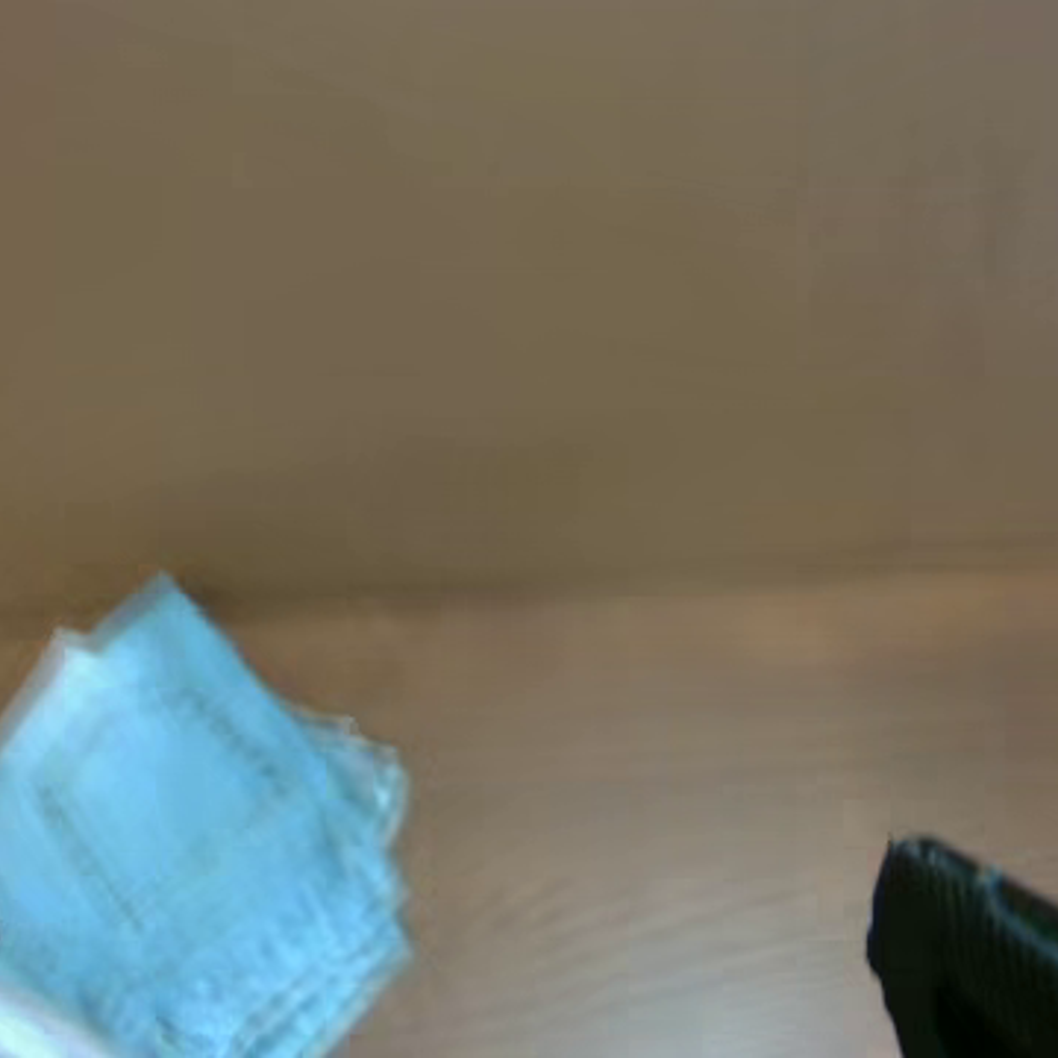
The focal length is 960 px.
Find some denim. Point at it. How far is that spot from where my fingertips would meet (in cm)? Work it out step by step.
Where the fingertips would meet: at (414, 869), depth ≈ 9.5 cm
Denim: at (174, 812), depth ≈ 59.8 cm
Ahead = object depth - fingertip depth = 59.8 - 9.5 = 50.3 cm
Right of the fingertips ≈ -15.6 cm
Down from the fingertips ≈ 14.2 cm
Straight-line distance = √(ahead² + right² + down²) = √(50.3² + (-15.6)² + 14.2²) = 54.5 cm
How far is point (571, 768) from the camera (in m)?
0.689
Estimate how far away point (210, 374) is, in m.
0.636
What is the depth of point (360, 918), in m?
0.561
